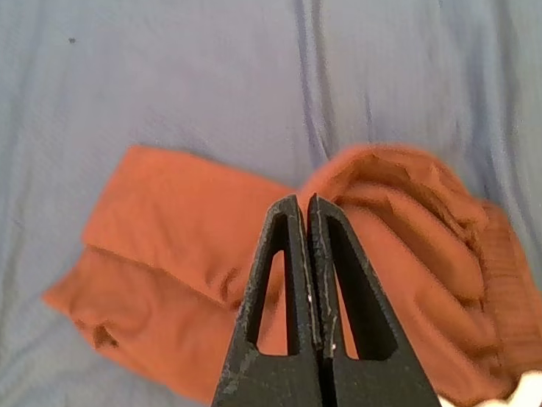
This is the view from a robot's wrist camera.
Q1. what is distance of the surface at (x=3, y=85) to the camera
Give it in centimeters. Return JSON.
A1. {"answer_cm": 63.7}

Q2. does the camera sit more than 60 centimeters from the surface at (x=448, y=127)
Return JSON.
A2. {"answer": false}

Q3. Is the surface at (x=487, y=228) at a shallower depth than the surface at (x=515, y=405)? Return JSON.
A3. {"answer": false}

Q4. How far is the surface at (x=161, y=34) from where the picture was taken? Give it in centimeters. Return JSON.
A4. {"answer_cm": 58.2}

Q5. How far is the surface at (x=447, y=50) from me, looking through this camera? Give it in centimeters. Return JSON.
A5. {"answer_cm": 43.8}

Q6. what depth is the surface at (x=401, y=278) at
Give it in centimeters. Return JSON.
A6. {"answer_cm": 30.0}

